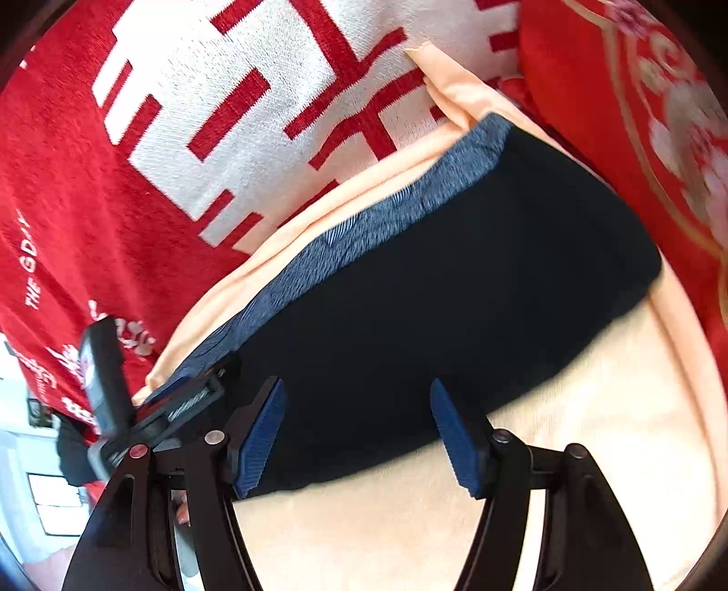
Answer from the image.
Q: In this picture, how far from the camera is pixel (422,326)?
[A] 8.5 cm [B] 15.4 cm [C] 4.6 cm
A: B
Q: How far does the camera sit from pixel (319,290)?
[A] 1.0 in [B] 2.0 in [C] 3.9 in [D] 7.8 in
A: D
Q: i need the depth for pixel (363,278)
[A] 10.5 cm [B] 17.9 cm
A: B
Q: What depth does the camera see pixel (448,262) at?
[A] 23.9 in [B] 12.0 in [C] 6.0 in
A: C
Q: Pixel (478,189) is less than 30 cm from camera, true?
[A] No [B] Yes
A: B
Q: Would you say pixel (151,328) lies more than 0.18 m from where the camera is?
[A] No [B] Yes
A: B
